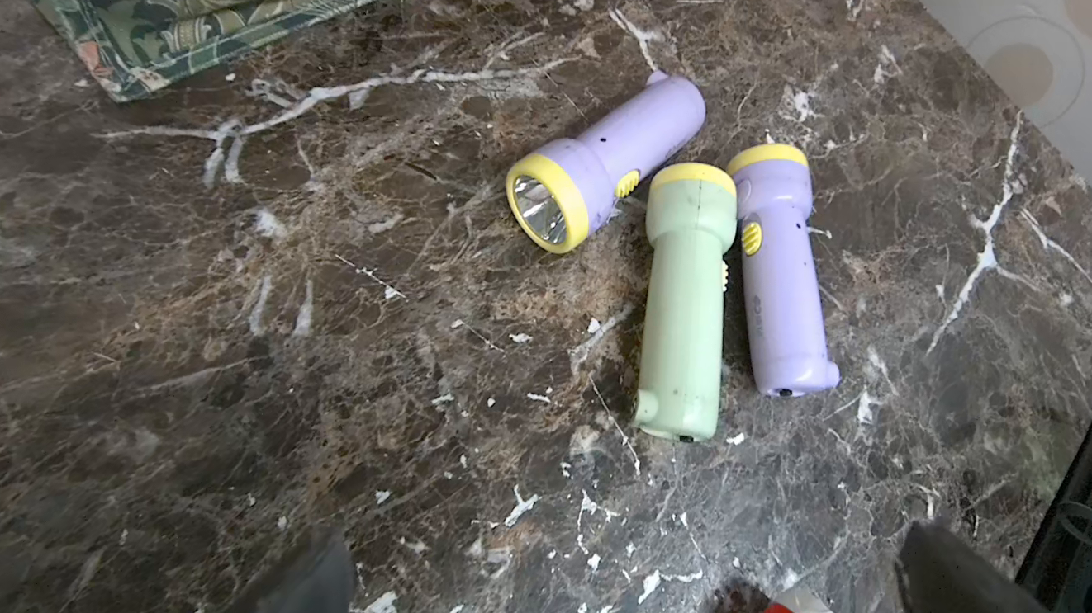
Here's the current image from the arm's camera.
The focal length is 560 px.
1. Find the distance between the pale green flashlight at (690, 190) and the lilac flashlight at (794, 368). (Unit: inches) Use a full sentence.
A straight line from the pale green flashlight at (690, 190) to the lilac flashlight at (794, 368) would be 3.6 inches long.
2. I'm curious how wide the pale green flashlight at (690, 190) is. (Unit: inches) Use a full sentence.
The width of the pale green flashlight at (690, 190) is 1.4 inches.
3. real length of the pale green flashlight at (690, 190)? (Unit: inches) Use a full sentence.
The maximum extent of the pale green flashlight at (690, 190) is roughly 4.7 inches.
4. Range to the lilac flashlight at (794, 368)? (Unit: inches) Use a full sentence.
The lilac flashlight at (794, 368) lies at roughly 10.2 inches from the camera.
